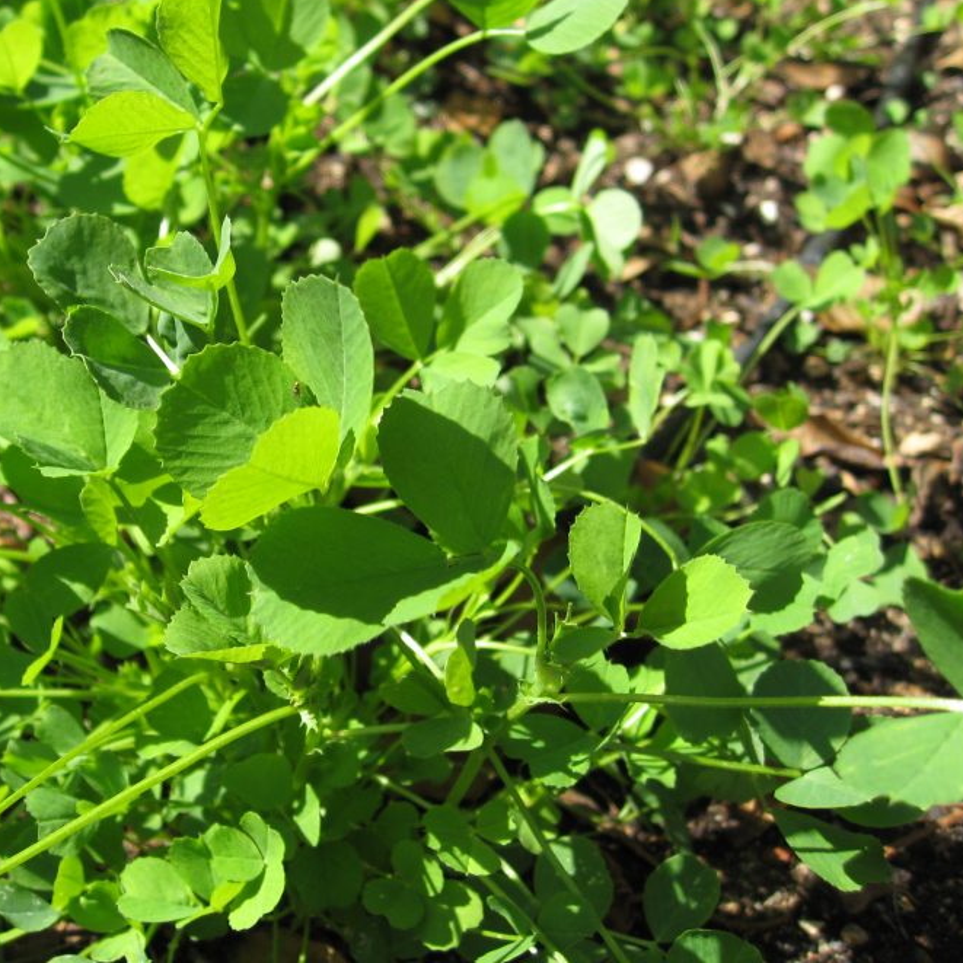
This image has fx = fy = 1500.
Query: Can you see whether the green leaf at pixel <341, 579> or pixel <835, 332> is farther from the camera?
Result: Pixel <835, 332>
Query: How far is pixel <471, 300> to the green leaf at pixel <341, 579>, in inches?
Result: 2.1 inches
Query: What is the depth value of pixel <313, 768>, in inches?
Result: 6.9 inches
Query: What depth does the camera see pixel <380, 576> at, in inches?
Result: 5.6 inches
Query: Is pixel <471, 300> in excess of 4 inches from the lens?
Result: Yes
